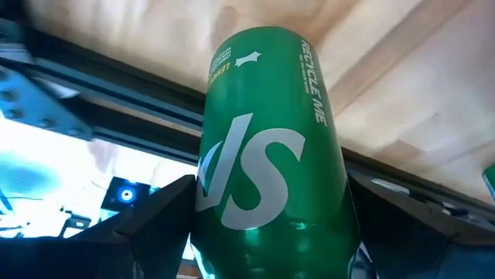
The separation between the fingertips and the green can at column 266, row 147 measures 0.029 metres.
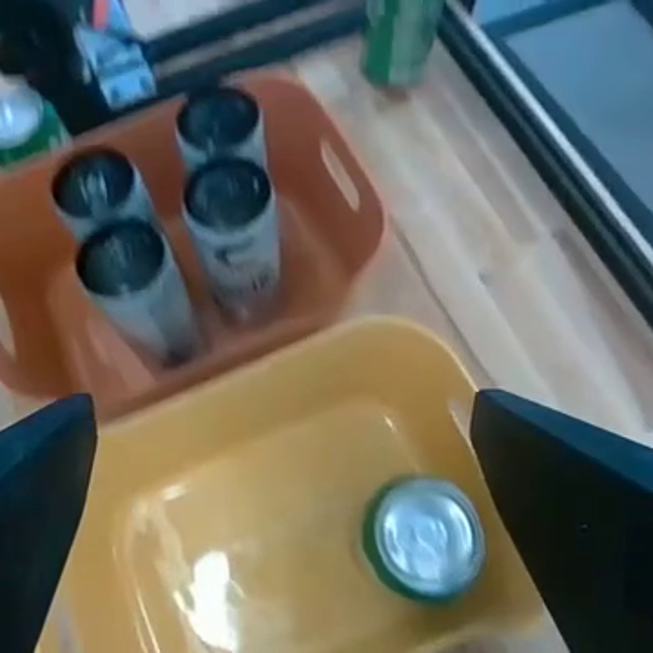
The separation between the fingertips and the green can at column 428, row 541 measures 0.230 metres.
